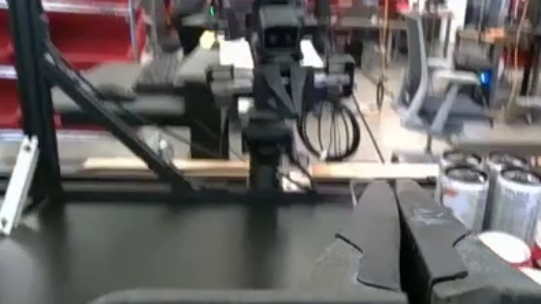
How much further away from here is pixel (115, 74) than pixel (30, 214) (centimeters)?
61 centimeters

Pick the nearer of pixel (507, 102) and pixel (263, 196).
pixel (263, 196)

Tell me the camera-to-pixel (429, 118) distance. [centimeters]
258 centimeters

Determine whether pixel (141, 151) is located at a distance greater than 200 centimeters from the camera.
no

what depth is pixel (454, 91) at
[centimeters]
244 centimeters

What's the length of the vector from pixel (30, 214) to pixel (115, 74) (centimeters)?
69 centimeters

